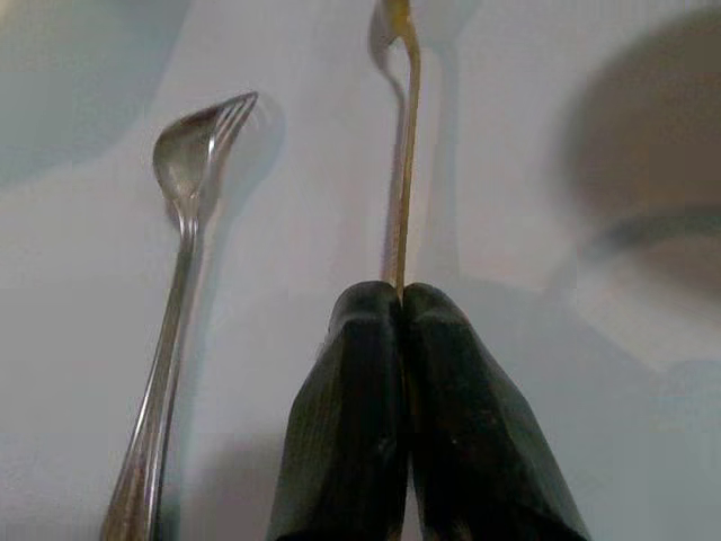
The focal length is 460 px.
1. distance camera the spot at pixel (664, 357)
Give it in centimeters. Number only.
8.3
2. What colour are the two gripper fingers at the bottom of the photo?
The gripper fingers are black.
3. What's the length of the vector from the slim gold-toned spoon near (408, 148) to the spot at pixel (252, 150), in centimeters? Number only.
5.7
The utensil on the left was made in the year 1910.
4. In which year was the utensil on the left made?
1910
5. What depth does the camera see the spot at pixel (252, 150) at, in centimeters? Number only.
15.6
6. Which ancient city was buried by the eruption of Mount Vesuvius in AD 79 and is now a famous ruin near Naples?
Pompeii
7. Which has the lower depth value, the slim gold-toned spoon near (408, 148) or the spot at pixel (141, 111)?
slim gold-toned spoon near (408, 148)
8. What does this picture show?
A gripper with two dark fingers holds a thin gold-toned utensil over a pale surface, with a silver utensil with tines lying to the left.
